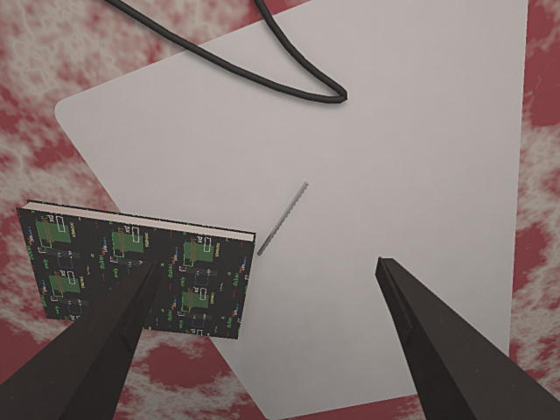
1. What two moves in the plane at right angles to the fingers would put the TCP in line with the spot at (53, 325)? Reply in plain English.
Translate 21.7 cm left and 18.2 cm down.
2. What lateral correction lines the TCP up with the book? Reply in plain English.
Roughly 11.7 cm left for the book.
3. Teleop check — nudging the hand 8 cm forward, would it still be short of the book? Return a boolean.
true
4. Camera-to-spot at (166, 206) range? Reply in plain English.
The spot at (166, 206) sits about 24.7 cm away.
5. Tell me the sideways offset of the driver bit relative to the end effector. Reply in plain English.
0.9 cm right.
